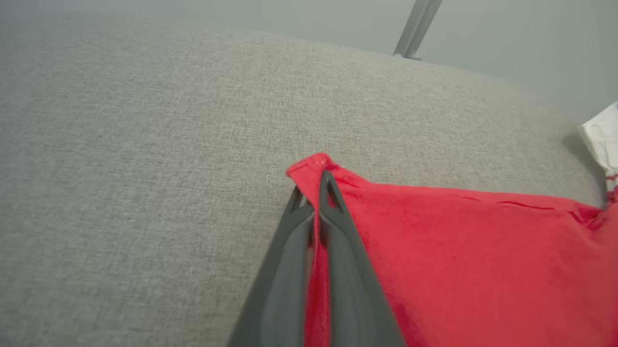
Along the viewing direction, how far away is the point at (429,251)?
Options: 5 in | 8 in
5 in
Tell me if the point at (455,247) is farther away than the point at (221,286).
Options: No | Yes
Yes
Tell me the distance from the viewpoint to the point at (98,280).
Options: 4 in | 6 in
4 in
